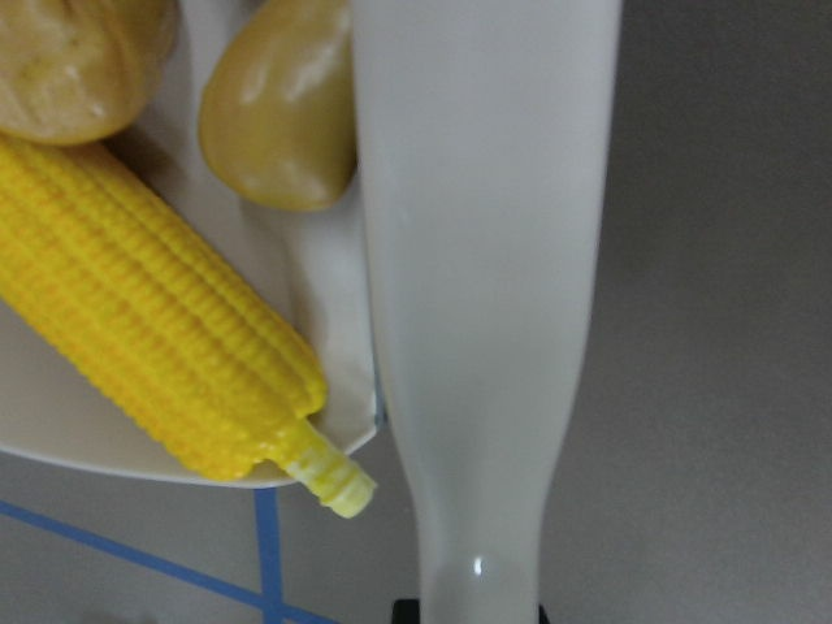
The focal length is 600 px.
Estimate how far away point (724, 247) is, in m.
0.145
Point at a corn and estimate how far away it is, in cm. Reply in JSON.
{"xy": [105, 272], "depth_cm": 14.4}
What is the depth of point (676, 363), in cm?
16.2
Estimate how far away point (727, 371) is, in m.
0.158
